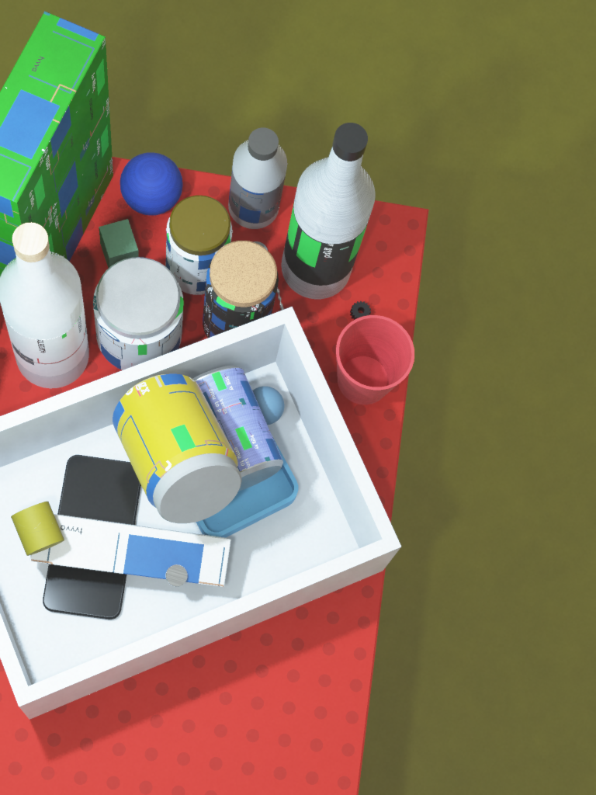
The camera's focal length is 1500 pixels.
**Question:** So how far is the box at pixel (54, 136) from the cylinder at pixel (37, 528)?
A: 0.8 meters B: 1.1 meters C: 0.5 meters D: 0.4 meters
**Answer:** D

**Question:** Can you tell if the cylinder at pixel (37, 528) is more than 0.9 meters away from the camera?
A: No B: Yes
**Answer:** B

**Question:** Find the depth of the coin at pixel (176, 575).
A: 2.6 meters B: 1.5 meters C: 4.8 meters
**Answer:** B

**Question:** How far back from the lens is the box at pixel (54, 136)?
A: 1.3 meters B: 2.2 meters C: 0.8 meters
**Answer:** A

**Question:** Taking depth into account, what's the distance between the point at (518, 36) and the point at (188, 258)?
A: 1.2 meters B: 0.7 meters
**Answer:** A

